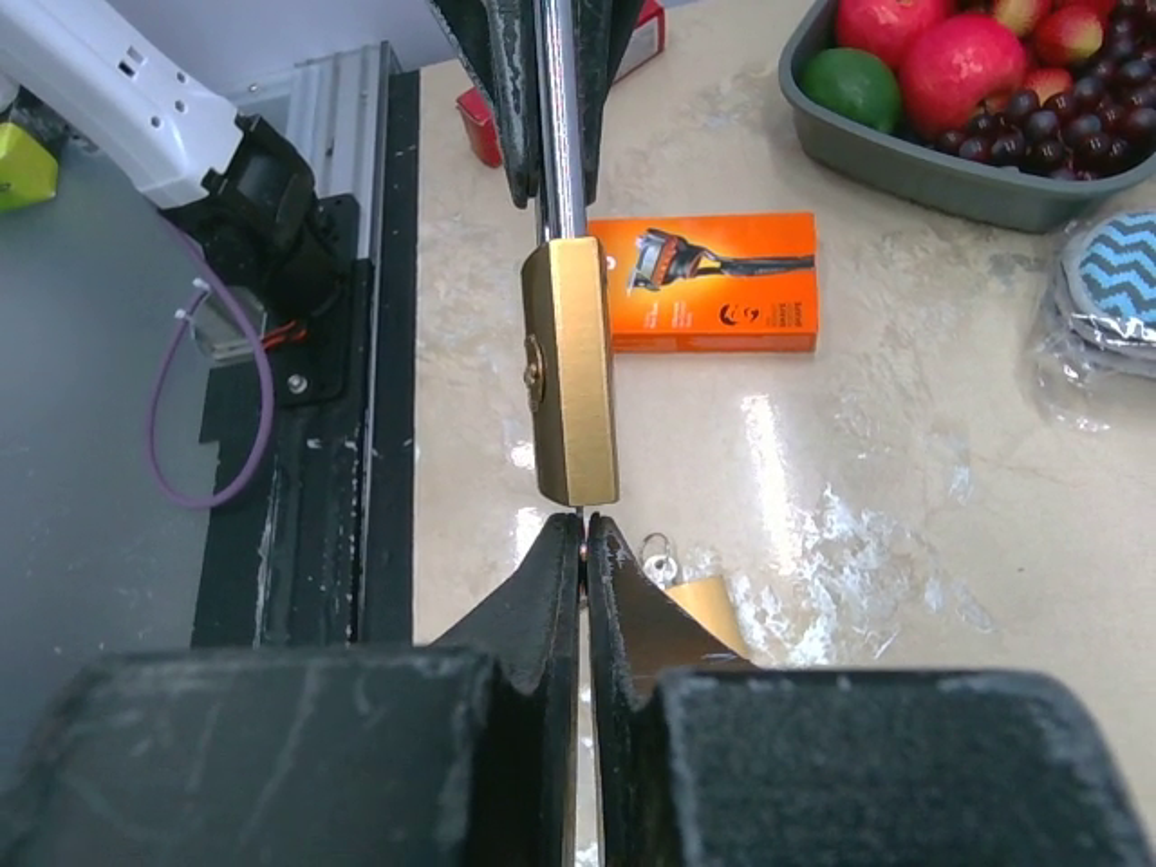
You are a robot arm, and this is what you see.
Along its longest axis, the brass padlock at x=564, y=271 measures forty-five millimetres.
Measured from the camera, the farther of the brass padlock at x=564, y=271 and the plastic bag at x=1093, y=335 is the plastic bag.
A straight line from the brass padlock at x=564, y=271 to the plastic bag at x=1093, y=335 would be four hundred one millimetres long.
